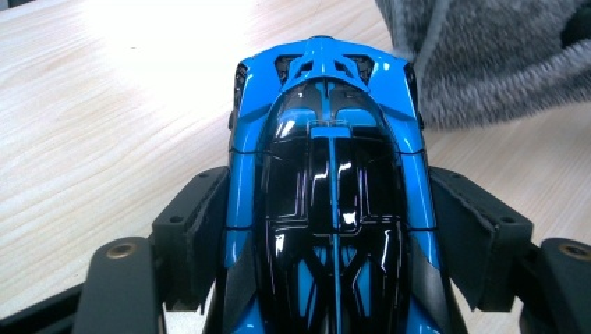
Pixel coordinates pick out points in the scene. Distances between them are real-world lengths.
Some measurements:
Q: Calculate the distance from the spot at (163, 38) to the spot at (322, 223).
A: Measured in 3D, the distance from the spot at (163, 38) to the spot at (322, 223) is 26.9 cm.
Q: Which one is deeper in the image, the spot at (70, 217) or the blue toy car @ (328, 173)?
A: Comparing the blue toy car @ (328, 173) with the spot at (70, 217), the object at greater depth is the spot at (70, 217).
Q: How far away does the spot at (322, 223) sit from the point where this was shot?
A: Along the camera's viewing axis, the spot at (322, 223) is 7.1 cm out.
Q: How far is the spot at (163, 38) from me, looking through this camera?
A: The distance between the lens and the spot at (163, 38) is 27.1 cm.
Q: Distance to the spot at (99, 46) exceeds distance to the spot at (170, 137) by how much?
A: From the camera, the spot at (99, 46) is more distant than the spot at (170, 137) by 5.1 cm.
